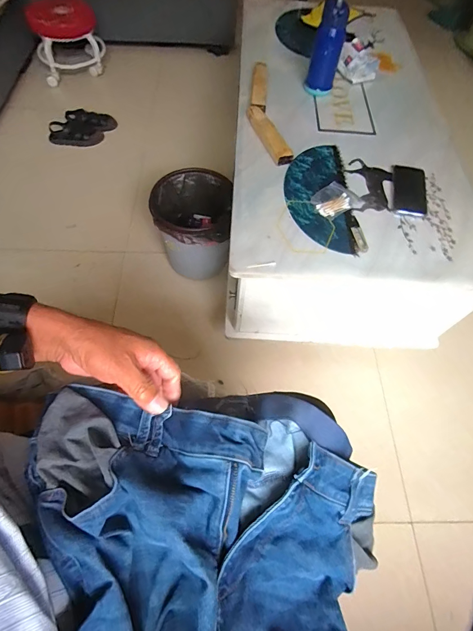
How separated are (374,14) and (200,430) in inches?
66.93

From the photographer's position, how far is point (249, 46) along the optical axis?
3.745 ft

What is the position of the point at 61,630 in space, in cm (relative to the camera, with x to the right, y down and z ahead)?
(-15.1, 27.2, 29.2)

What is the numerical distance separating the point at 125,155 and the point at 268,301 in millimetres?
1191

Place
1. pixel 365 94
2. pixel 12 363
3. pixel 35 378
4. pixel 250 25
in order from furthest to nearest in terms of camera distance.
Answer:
pixel 250 25 > pixel 365 94 > pixel 35 378 > pixel 12 363

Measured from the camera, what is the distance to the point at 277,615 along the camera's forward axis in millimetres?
348

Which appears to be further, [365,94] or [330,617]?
[365,94]

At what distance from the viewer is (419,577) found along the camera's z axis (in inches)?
30.81

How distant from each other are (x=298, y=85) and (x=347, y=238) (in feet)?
1.994

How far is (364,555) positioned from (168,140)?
1.677 meters

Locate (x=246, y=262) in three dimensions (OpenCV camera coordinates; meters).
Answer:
(0.021, -0.104, 0.670)

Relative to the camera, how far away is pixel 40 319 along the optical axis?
1.121 ft

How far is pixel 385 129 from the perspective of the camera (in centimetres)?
93.2

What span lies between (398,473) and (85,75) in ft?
7.214

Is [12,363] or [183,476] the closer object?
[12,363]

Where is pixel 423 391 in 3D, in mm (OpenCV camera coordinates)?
(563, 230, 1020)

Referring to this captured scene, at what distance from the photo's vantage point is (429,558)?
80.5cm

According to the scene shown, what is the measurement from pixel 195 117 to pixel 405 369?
142.9cm

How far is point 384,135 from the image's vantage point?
91.8 centimetres

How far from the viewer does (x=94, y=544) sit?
0.982ft

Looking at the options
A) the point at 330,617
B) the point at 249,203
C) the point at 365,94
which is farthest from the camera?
the point at 365,94

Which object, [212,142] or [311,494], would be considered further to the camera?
[212,142]

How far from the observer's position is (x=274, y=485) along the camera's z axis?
0.357m
